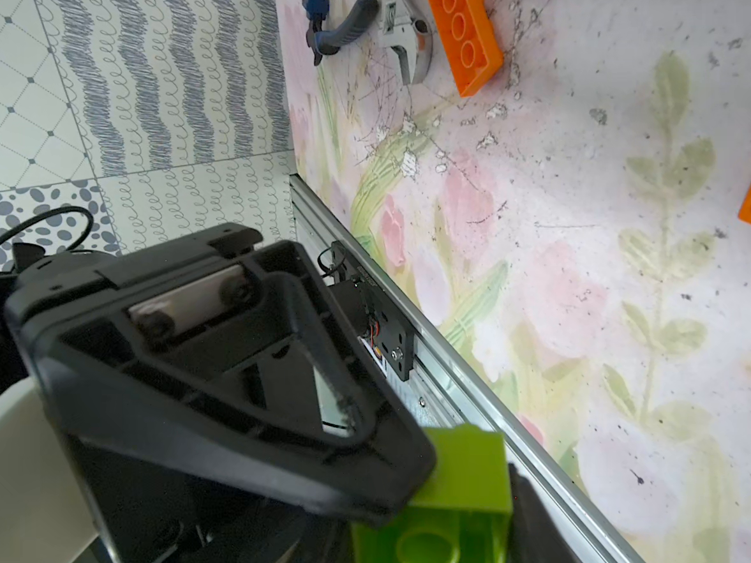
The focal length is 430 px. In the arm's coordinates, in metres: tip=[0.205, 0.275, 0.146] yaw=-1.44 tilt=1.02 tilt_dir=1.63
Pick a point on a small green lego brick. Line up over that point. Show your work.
Small green lego brick: pixel (432, 545)
Where the gripper would land: (425, 502)
Error right in the image: about 0.008 m
Error up in the image: about -0.001 m
Image right, in the arm's axes = (cos(yaw), sin(yaw)) = (cos(-1.44), sin(-1.44)) = (0.130, -0.991)
Image up, in the arm's axes = (-sin(yaw), cos(yaw)) = (0.991, 0.130)
Move = error right * image right + error up * image up = 0.008 * (0.130, -0.991) + (-0.001) * (0.991, 0.130) = (0.000, -0.008) m
New position = tip + move = (0.205, 0.275) + (0.000, -0.008) = (0.205, 0.267) m
Length of the move = sqrt(0.000^2 + (-0.008)^2) = 0.008 m
Lined up already (within 0.02 m)? 0.008 < 0.02, so yes
